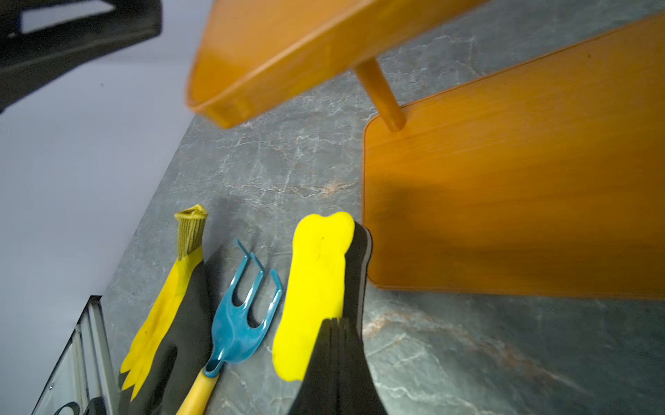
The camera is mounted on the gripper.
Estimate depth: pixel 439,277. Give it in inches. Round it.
About 6 inches from the camera.
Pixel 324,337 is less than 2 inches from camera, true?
No.
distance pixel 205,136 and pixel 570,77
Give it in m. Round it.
Estimated: 0.45 meters.
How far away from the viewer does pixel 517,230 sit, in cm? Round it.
I'd estimate 13 centimeters.
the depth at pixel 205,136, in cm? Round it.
It's roughly 41 centimeters from the lens.
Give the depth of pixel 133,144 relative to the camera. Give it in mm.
Pixel 133,144 sits about 428 millimeters away.
